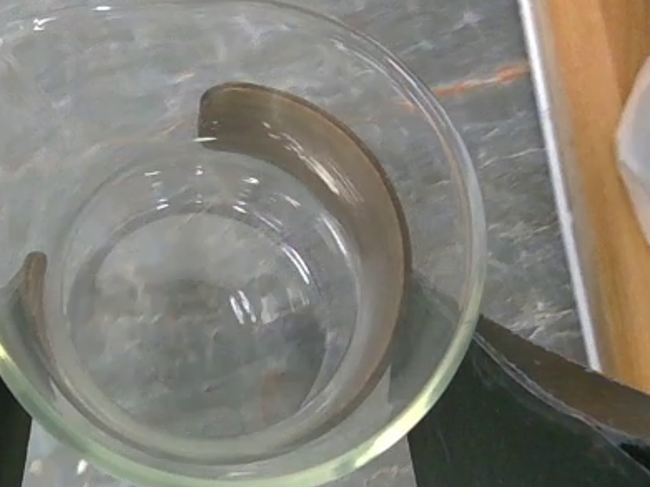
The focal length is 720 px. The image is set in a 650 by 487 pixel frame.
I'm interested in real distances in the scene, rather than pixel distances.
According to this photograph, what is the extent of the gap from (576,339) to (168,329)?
0.133 m

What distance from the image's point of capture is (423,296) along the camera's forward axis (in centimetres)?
13.3

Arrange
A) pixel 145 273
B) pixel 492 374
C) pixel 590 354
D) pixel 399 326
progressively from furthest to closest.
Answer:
pixel 590 354 > pixel 145 273 > pixel 399 326 > pixel 492 374

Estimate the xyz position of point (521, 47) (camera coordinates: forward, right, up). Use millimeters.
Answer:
(273, 72, 73)

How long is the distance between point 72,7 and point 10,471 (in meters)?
0.180

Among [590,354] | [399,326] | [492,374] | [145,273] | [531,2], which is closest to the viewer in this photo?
[492,374]

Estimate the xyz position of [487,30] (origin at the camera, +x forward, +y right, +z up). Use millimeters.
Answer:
(272, 60, 79)

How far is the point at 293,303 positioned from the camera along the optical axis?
0.231 meters

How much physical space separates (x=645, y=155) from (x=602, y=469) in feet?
0.606

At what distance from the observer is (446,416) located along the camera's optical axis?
11.7 centimetres

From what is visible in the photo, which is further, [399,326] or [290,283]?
[290,283]

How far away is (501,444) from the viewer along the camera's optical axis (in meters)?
0.096

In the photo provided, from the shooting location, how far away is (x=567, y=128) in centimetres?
26.0

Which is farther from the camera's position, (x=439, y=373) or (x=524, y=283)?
(x=524, y=283)

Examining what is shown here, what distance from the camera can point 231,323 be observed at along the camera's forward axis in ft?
0.747

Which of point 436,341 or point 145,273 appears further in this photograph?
point 145,273

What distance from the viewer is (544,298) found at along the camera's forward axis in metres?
0.250

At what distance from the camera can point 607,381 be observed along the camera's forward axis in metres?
0.094

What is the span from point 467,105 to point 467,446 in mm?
176

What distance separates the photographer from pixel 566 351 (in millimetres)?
246

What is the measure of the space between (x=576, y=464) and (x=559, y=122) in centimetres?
20.4

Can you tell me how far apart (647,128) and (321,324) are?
0.117 meters

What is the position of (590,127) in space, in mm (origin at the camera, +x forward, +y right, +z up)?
(258, 90, 40)
